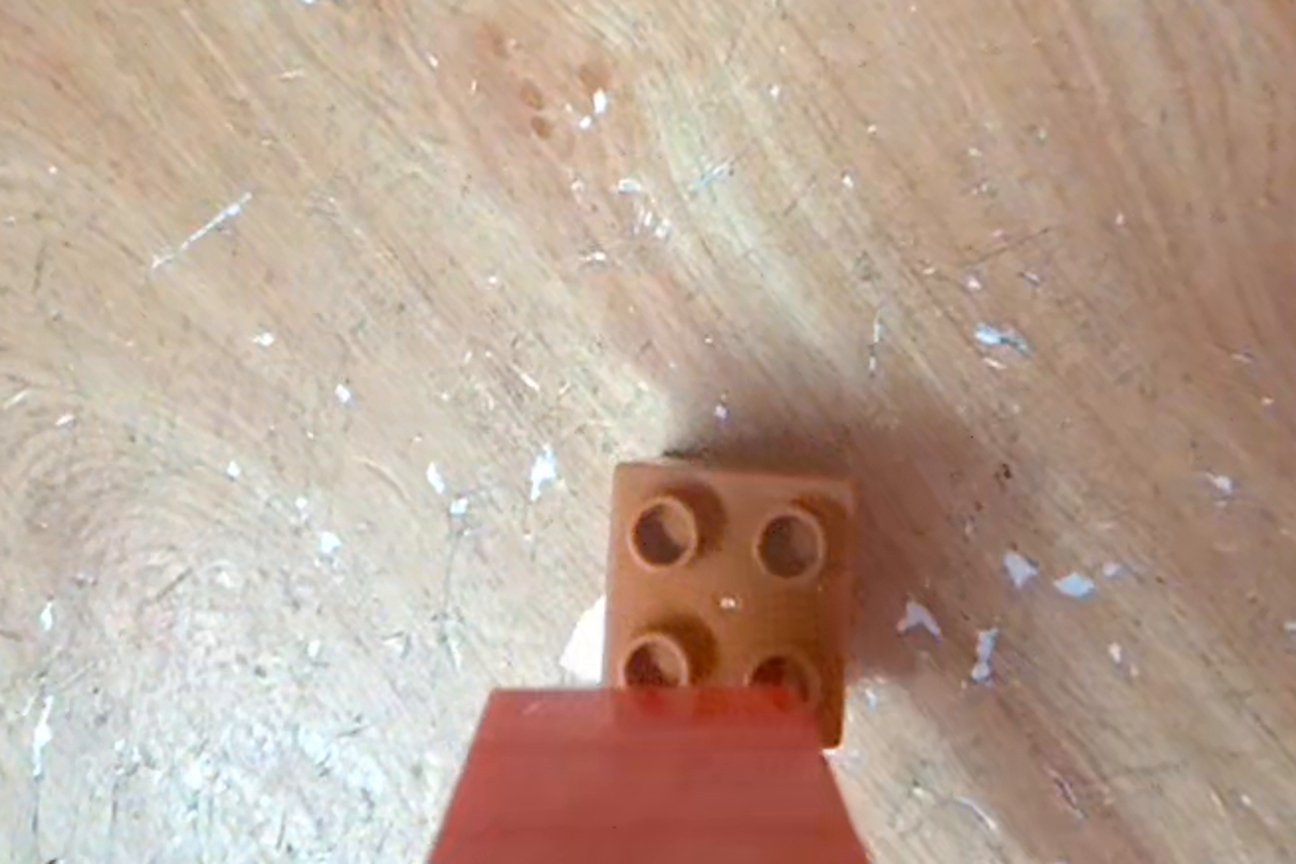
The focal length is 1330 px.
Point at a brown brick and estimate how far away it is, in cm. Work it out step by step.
Position in the image: (730, 585)
Edges: (606, 590), (853, 610)
Size in pixels = sqrt((853 - 606)^2 + (610 - 590)^2) = 248 px
True size: about 3.3 cm
Depth = focal length * true size / size in pixels = 1330 * 3.3 / 248 = 17.7 cm
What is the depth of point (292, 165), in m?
0.230
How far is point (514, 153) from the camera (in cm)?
22.3
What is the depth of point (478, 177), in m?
0.224
